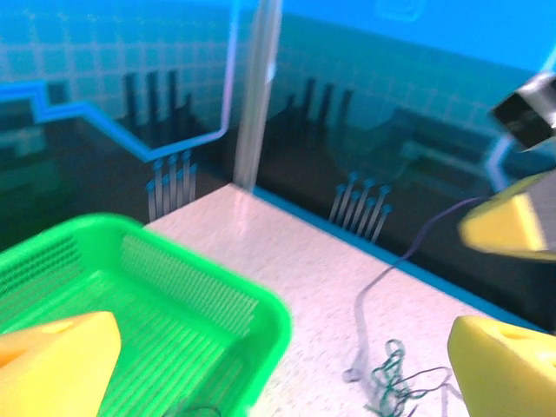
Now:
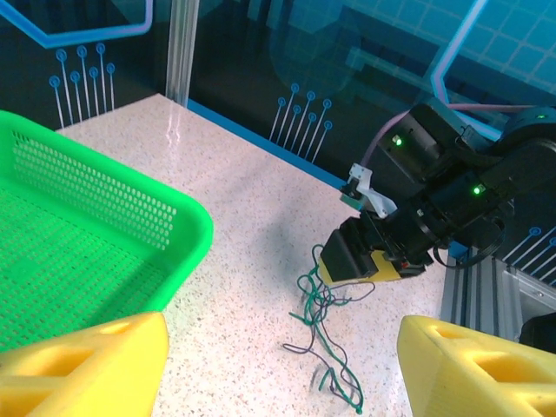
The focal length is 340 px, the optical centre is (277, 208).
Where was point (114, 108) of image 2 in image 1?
[192, 200]
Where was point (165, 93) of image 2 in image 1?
[234, 183]
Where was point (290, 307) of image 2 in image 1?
[365, 398]
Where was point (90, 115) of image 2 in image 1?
[173, 208]
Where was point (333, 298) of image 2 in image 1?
[408, 391]
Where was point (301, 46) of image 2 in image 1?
[357, 141]
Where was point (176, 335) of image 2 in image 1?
out of view
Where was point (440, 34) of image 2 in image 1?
[491, 128]
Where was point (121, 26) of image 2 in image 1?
[203, 135]
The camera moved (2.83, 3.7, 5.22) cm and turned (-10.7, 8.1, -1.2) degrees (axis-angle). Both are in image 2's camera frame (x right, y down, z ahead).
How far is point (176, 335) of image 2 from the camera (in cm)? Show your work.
Same point in image 1: out of view, so can't triangulate
Depth by eye ≈ 38.2 cm
